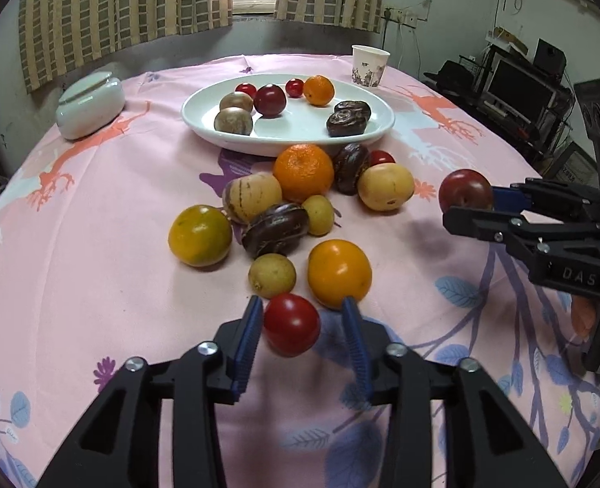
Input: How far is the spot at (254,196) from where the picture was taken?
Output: 0.154 m
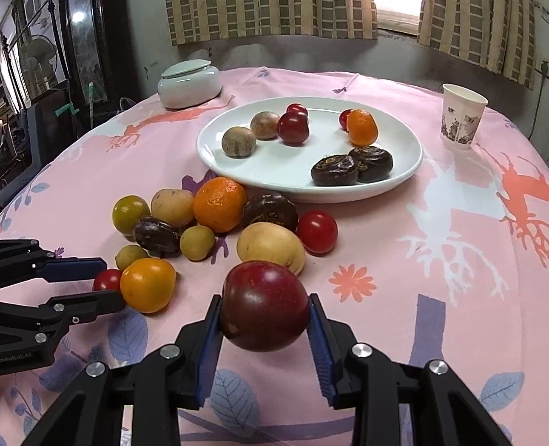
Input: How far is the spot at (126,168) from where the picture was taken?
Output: 0.323 m
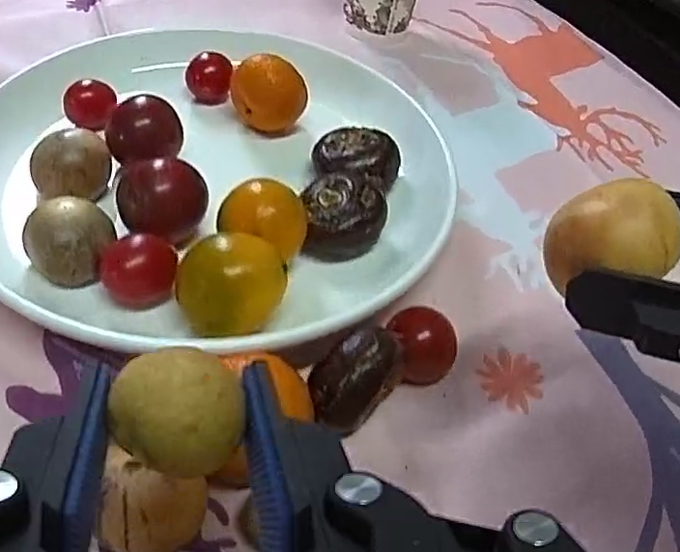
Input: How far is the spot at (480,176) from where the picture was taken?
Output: 0.346 m
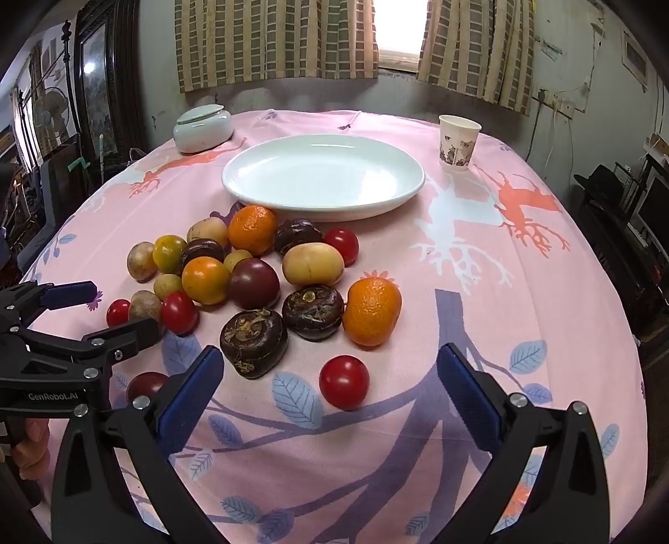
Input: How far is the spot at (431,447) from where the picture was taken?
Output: 0.122 m
